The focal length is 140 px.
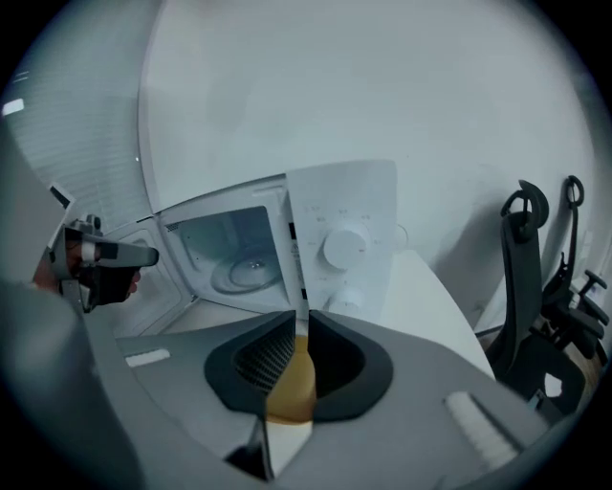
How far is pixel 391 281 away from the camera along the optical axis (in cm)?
29.5

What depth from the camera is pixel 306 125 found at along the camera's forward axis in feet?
1.280

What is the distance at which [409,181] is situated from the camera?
386 millimetres

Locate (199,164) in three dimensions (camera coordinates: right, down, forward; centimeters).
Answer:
(-44.9, -33.1, 48.1)

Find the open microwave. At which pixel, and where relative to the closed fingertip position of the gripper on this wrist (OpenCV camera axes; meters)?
(331, 239), offset (0.028, -0.056, 0.014)

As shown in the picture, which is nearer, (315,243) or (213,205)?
(315,243)

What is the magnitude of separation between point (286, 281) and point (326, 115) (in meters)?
0.491

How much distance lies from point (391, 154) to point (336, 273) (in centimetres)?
44.5

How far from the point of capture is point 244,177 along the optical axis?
0.509m

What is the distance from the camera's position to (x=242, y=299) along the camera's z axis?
0.865 feet

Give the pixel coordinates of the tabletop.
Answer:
[420, 296]

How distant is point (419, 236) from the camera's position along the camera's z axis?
0.428m

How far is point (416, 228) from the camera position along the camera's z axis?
0.423 meters

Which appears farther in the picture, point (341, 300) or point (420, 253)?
point (420, 253)

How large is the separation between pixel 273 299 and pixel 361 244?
20.7 centimetres

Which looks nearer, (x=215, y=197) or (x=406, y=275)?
(x=215, y=197)

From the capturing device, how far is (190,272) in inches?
12.42

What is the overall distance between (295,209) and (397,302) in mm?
261

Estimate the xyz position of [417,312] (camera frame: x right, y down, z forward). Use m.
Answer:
(0.202, 0.127, 0.209)
